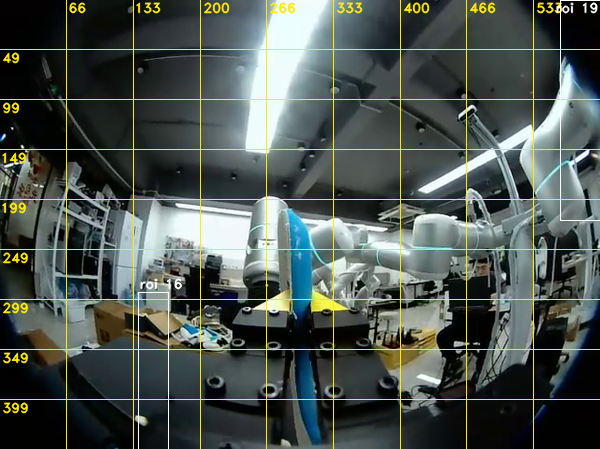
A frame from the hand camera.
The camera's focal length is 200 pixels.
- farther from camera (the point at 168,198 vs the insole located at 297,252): The point at 168,198
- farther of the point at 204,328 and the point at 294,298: The point at 204,328
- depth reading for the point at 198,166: 13.5 feet
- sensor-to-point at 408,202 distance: 16.2 feet
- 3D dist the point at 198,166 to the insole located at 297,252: 16.0 feet
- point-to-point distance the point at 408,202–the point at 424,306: 10.5 feet
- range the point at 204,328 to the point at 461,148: 16.0 feet
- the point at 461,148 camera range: 9.4 feet
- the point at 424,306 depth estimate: 15.5 feet
